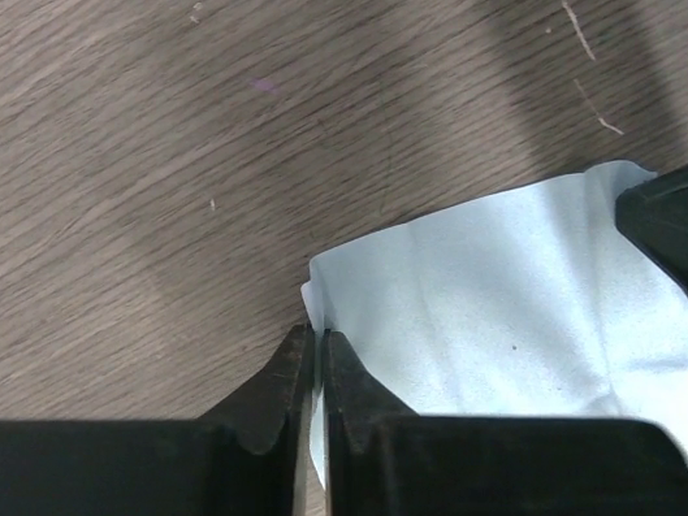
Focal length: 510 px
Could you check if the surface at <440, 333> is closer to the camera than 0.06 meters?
No.
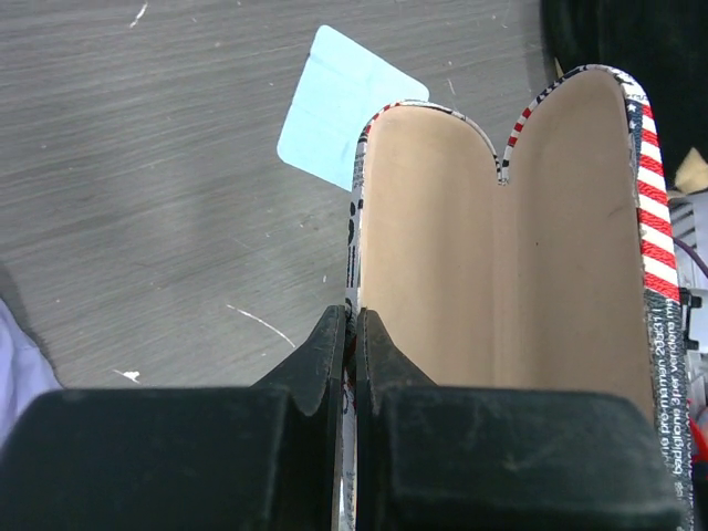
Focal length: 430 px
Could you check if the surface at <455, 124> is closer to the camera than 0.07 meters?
No.
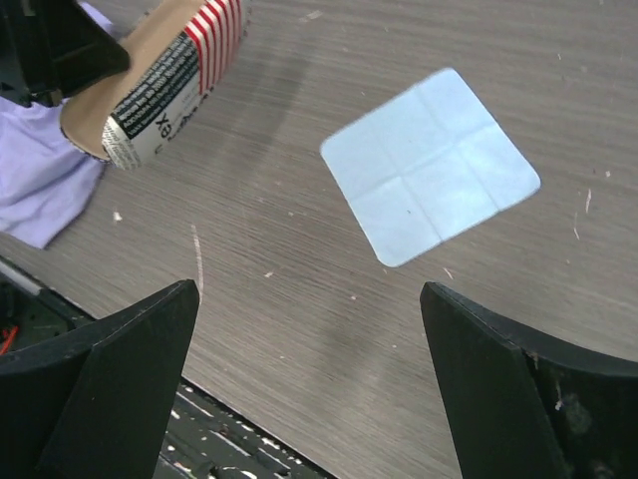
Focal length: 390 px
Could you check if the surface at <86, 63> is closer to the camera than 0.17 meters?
No.
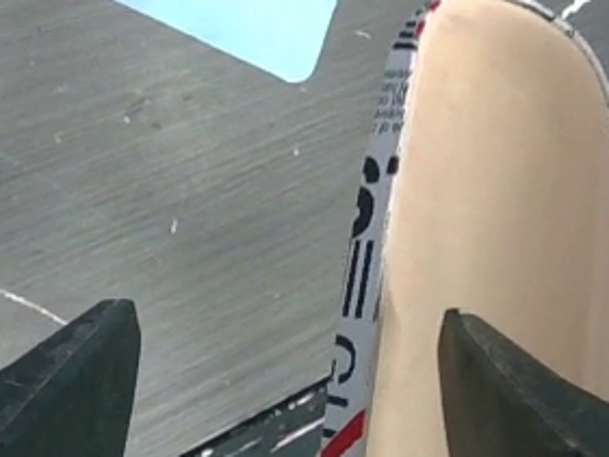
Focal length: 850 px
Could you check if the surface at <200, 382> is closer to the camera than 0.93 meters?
Yes.
